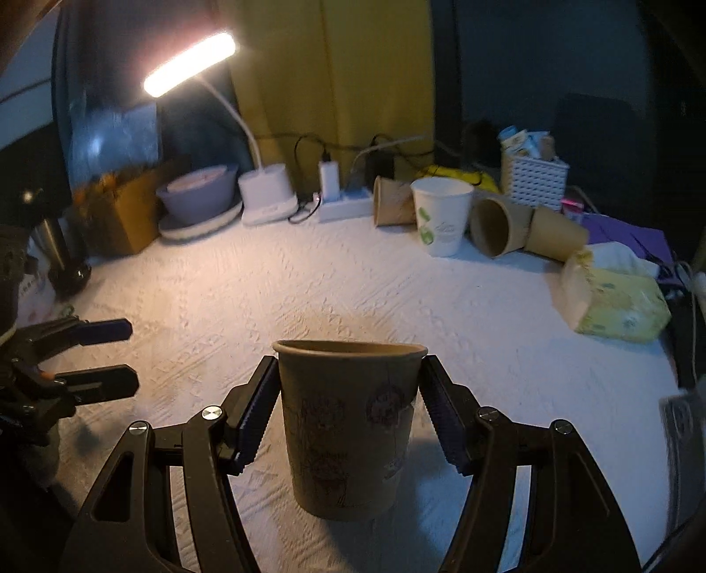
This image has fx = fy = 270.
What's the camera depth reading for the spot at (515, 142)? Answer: 31 centimetres
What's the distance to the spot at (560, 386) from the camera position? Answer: 15 centimetres
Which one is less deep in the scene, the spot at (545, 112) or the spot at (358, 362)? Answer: the spot at (358, 362)
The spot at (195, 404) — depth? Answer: 18 centimetres
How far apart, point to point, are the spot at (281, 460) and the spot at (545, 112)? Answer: 70 centimetres
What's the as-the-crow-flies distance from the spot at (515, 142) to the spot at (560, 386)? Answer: 34 centimetres
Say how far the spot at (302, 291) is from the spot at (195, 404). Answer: 16 centimetres
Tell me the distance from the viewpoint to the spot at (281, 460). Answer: 14 centimetres
